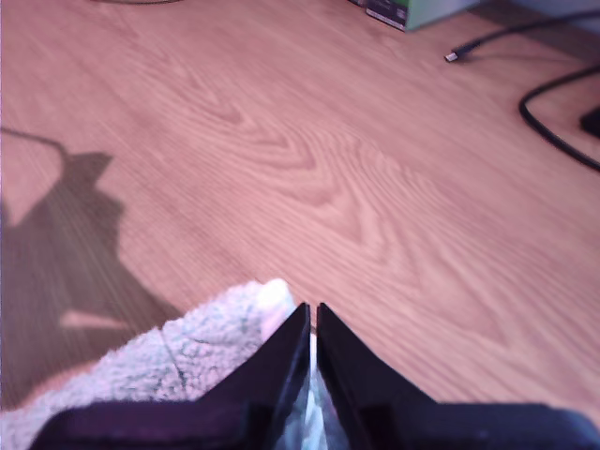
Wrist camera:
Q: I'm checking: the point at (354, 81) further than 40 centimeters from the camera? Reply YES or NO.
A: NO
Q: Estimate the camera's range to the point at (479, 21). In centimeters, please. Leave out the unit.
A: 38.0
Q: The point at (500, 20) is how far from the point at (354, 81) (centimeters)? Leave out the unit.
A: 18.0
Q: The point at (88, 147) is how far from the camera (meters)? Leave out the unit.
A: 0.246
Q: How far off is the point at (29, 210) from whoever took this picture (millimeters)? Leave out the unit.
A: 211
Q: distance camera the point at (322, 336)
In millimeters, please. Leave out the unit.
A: 105
